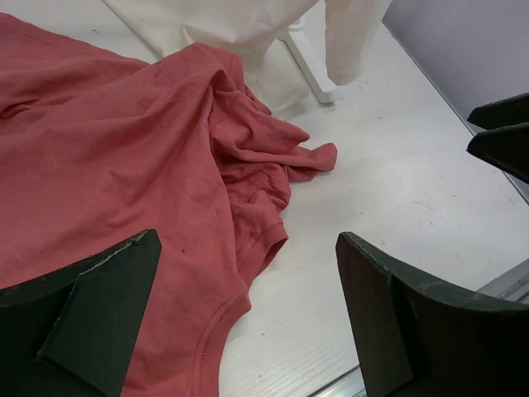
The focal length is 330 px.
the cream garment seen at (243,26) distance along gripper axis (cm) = 36.4
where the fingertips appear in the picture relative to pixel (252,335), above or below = above
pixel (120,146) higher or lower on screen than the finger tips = higher
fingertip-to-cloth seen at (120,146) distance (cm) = 26.0
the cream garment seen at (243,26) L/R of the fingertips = left
